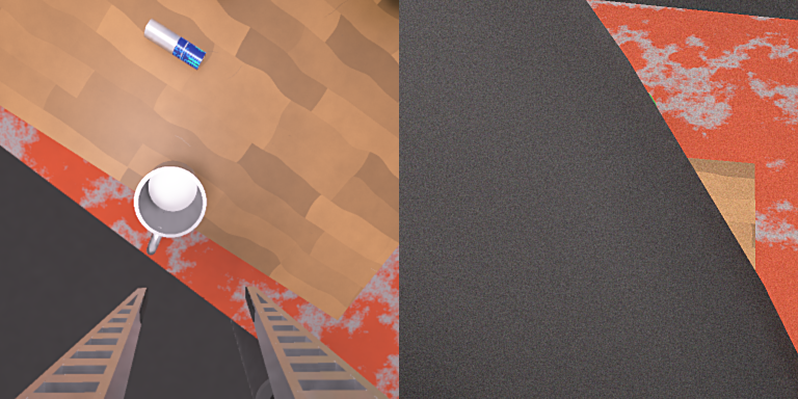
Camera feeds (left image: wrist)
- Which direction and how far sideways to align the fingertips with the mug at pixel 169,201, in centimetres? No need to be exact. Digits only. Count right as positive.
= -3
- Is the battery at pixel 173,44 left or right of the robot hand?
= left
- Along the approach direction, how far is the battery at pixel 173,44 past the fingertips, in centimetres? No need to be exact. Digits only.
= 20
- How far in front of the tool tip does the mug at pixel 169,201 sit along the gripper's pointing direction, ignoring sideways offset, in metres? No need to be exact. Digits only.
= 0.21
